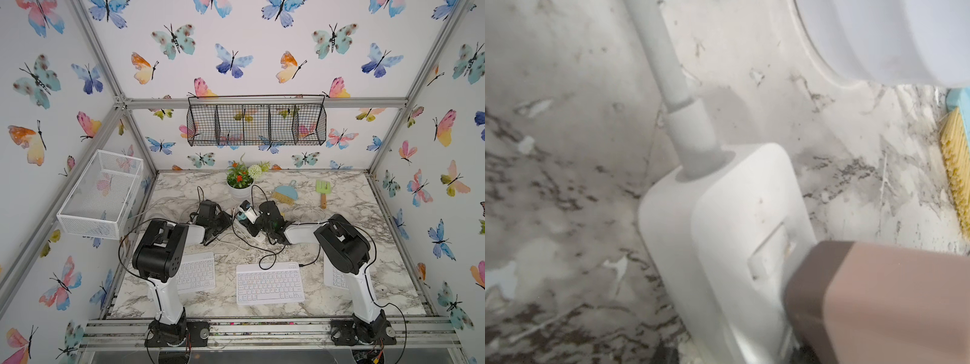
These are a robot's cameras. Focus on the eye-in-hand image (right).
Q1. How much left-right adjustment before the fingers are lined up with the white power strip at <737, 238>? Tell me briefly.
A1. Just about 0.2 cm right.

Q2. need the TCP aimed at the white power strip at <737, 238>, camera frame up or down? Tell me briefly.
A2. Camera frame says up.

